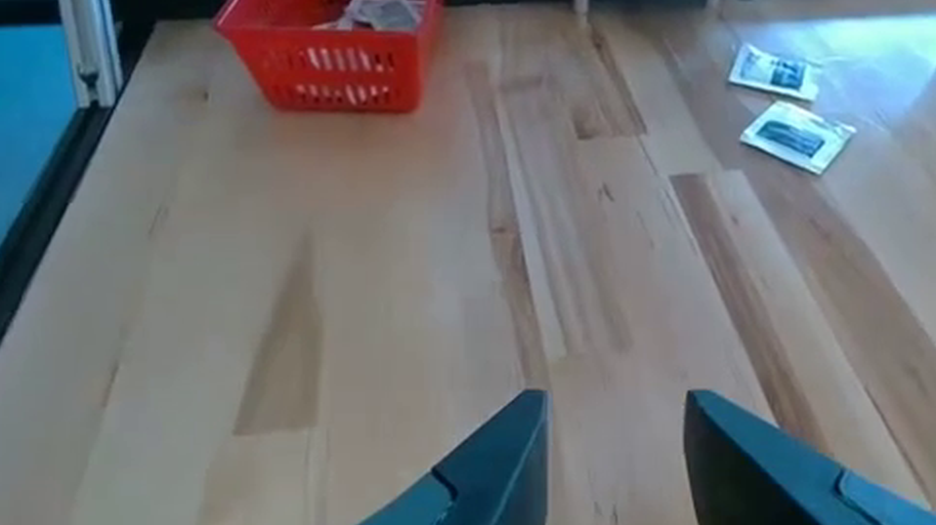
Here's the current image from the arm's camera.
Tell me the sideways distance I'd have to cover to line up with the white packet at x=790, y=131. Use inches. right: 5.0 in
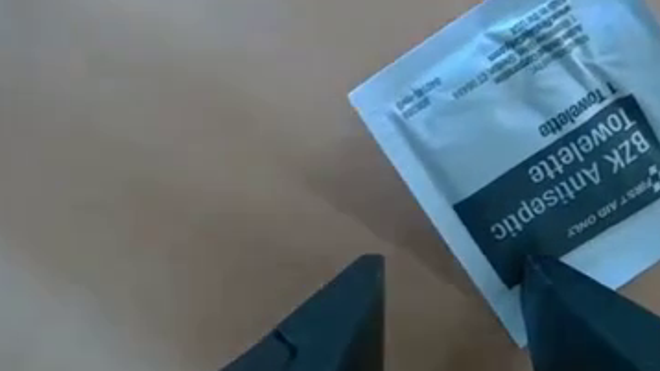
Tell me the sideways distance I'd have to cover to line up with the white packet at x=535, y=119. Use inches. right: 0.4 in
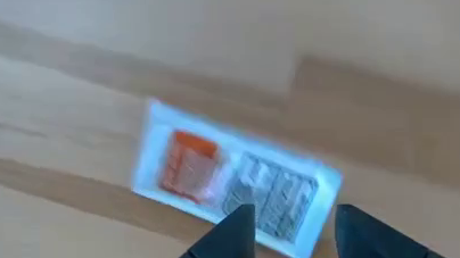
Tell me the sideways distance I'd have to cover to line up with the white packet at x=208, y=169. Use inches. left: 1.1 in
